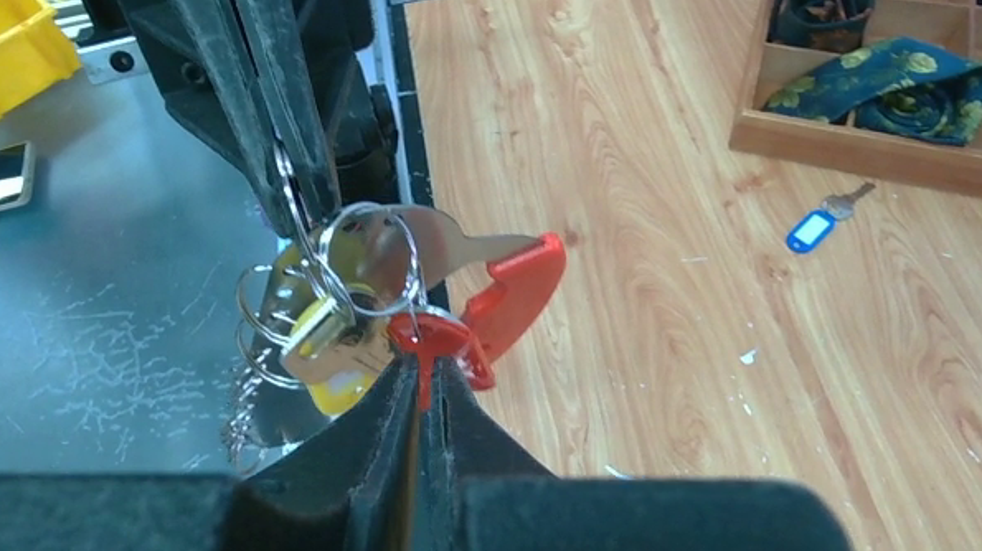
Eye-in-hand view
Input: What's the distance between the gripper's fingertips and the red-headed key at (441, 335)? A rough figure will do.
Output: 0.01 m.
